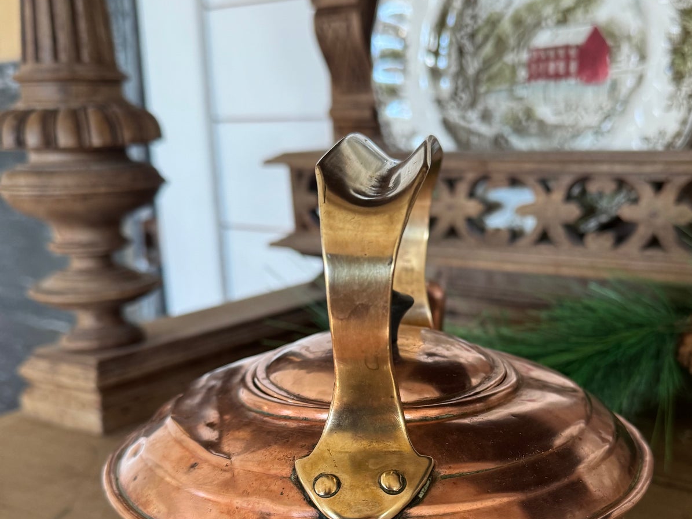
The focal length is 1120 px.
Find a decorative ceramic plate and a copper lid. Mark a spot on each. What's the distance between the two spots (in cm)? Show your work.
Decorative ceramic plate: pixel (549, 13), depth ≈ 85.8 cm
Copper lid: pixel (379, 436), depth ≈ 38.0 cm
Offset across the image ≈ 31.4 cm
Depth offset = 85.8 − 38.0 = 47.8 cm
Straight-line distance = √(offset across the image² + depth offset²) = √(31.4² + 47.8²) = 57.2 cm
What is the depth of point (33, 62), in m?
0.74
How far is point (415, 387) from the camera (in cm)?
41.2
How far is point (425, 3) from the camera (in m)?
0.89
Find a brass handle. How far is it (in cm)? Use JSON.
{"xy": [363, 332], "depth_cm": 37.0}
